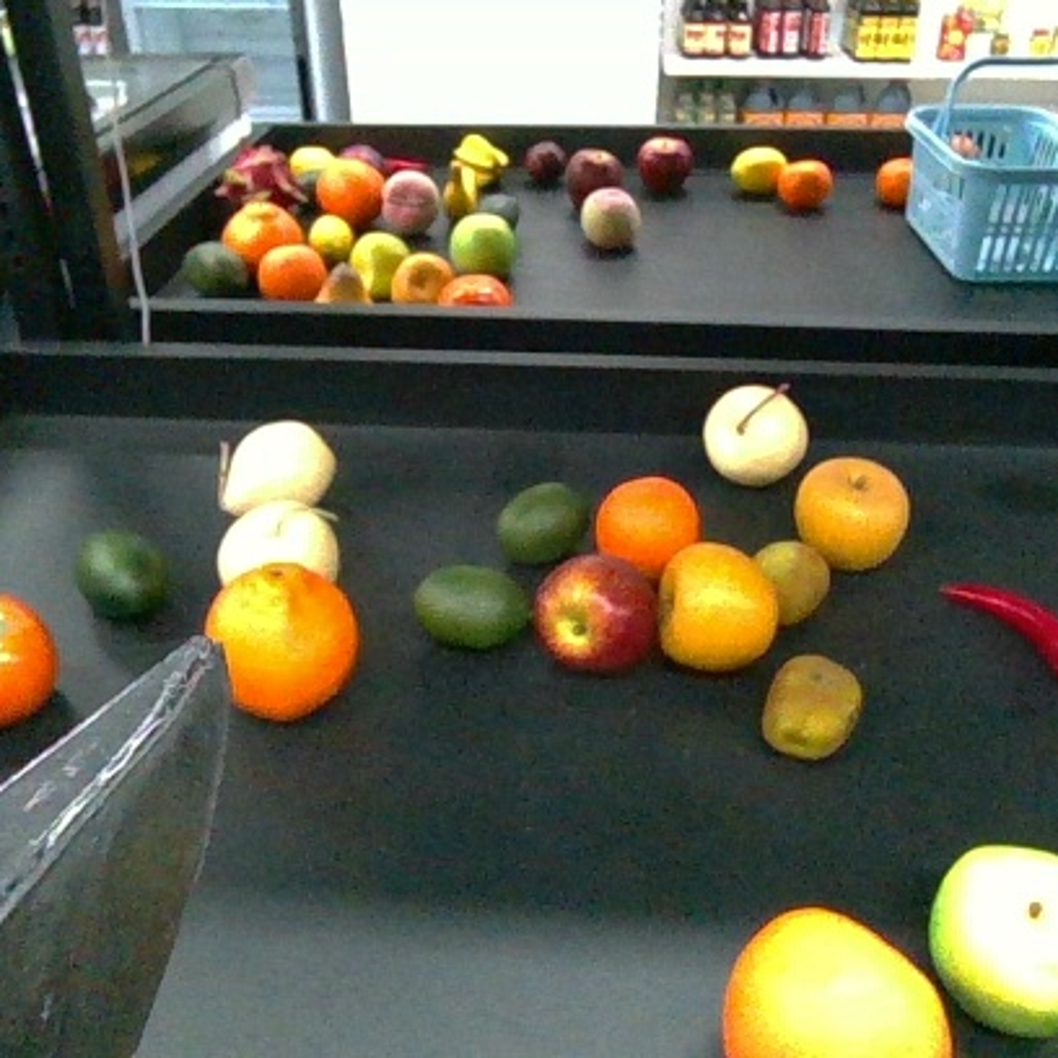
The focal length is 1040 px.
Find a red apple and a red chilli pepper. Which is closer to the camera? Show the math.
Red apple: pixel (597, 610), depth: about 67.7 cm
Red chilli pepper: pixel (1017, 621), depth: about 74.5 cm
Compare the depths: 67.7 < 74.5
Answer: red apple
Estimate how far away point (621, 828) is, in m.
0.597
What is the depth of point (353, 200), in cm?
150.7
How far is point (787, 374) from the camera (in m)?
0.974
